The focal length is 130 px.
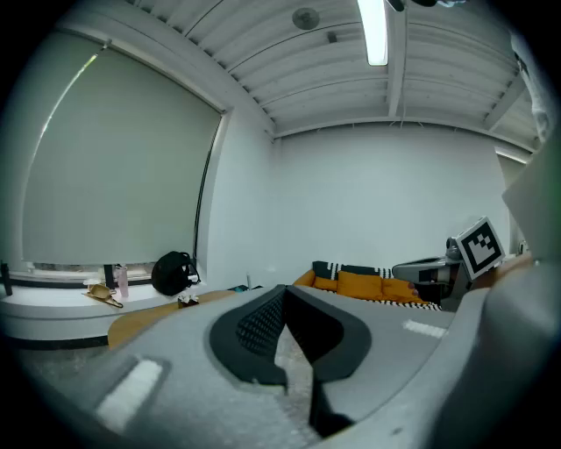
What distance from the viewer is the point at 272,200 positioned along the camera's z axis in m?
2.177

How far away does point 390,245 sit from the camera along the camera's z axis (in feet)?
4.447

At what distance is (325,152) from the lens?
1826mm

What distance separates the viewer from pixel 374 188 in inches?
58.77

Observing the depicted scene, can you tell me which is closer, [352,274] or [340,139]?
[352,274]

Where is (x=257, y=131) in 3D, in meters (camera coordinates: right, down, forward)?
(-0.379, -1.397, 1.815)

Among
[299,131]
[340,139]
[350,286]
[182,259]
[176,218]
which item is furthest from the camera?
[299,131]

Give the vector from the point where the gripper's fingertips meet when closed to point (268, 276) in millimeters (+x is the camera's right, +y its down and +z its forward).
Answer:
(-217, 831, 1928)

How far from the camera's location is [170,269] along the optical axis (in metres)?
0.880

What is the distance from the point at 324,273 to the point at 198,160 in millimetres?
2050

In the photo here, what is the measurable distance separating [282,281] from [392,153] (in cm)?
247.1

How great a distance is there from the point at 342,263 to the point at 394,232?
30.57 inches

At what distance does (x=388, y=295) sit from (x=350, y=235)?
834mm

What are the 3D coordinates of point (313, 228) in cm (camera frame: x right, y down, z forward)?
(44.5, 9.3, 183.2)

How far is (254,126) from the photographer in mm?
1743

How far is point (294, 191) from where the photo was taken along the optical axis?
200.7 cm

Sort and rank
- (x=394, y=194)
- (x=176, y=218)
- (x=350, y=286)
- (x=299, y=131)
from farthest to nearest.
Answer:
(x=299, y=131), (x=394, y=194), (x=350, y=286), (x=176, y=218)

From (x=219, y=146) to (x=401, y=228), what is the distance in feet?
7.935

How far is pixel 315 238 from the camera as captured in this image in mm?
1809

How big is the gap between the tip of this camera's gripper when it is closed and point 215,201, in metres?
1.431

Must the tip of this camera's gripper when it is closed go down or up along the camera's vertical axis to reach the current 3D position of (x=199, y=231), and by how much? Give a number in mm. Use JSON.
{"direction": "down", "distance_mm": 52}

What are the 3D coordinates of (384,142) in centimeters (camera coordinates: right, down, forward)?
(144.3, -111.7, 142.4)

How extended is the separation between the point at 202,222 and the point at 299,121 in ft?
6.836

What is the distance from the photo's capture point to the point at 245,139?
162.4cm

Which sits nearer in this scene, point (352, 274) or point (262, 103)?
point (352, 274)

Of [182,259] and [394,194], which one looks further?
[394,194]

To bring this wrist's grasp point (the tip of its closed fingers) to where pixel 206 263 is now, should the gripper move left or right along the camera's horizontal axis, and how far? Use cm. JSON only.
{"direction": "left", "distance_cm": 80.4}
